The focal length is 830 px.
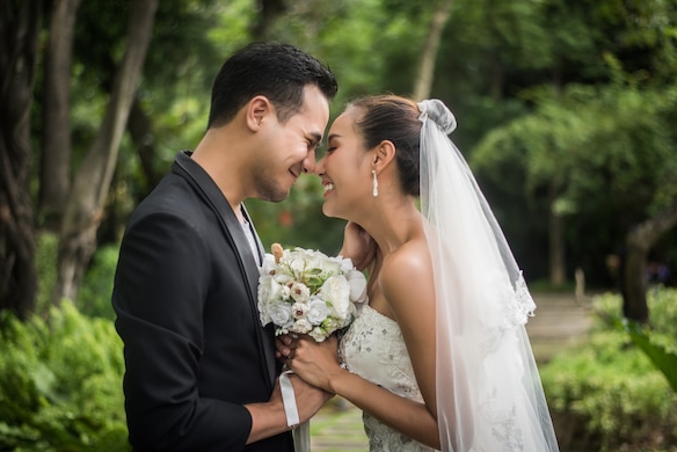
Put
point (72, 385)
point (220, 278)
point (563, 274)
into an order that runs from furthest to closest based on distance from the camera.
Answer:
point (563, 274) > point (72, 385) > point (220, 278)

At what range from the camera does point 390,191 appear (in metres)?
2.95

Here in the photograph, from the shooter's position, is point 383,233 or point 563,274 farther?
point 563,274

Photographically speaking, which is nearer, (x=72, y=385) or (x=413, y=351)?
(x=413, y=351)

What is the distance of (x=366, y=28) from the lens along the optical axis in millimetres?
21701

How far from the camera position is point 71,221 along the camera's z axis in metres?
7.65

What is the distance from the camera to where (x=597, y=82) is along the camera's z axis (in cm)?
2576

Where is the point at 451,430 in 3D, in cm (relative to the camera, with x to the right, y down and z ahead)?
(37, 67, 274)

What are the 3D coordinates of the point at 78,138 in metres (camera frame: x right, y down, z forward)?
(-4.84, -1.63, 15.57)

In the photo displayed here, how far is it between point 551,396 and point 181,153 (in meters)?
5.95

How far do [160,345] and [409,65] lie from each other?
69.5 ft

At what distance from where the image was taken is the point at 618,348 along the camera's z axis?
9883mm

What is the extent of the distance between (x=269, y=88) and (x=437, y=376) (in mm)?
1059

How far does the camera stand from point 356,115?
2.97 m

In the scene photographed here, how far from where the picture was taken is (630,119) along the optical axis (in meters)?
16.8

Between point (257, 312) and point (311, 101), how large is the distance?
2.25 ft

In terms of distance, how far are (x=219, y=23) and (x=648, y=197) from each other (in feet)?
40.4

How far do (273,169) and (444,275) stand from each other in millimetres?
683

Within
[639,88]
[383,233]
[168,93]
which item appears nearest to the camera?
[383,233]

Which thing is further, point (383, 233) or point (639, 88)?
point (639, 88)

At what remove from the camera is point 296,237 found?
76.7 feet

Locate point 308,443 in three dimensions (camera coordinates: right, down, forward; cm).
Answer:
(-11, 78, 298)

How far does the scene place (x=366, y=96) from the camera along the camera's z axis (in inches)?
121
